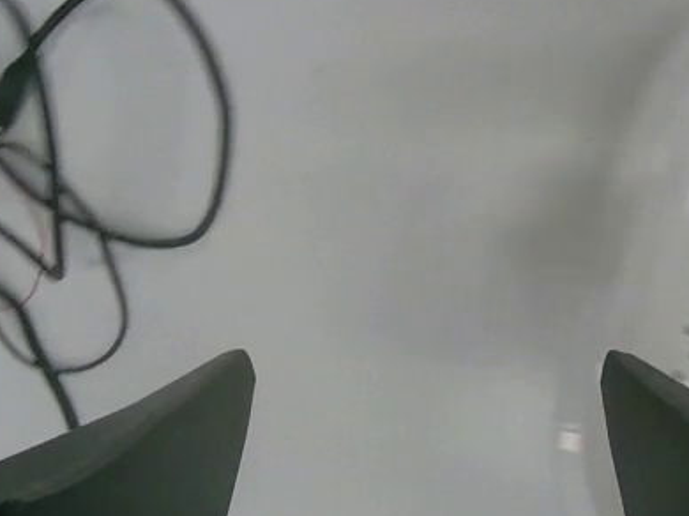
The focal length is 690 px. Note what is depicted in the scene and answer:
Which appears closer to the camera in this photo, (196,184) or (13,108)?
(196,184)

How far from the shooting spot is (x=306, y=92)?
0.345m

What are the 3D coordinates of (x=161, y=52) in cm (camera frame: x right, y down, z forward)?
(-9.3, -10.6, 37.4)

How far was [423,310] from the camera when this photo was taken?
1.101 ft

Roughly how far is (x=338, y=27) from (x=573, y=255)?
0.154 metres

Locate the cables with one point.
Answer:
(18, 214)

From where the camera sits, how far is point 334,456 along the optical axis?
1.196 ft

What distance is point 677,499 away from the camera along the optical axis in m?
0.099

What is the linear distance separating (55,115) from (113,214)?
0.064 m

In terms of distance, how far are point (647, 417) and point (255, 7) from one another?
295mm

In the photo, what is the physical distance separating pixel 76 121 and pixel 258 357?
0.164m

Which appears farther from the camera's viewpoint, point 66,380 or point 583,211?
point 66,380

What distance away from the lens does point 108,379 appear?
0.415 meters

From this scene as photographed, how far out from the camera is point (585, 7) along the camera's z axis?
0.291 meters

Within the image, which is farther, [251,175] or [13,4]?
[13,4]

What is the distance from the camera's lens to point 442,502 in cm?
34.4

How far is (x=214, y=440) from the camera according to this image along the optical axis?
0.127m

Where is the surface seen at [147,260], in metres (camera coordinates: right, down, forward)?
(-0.107, 0.002, 0.393)
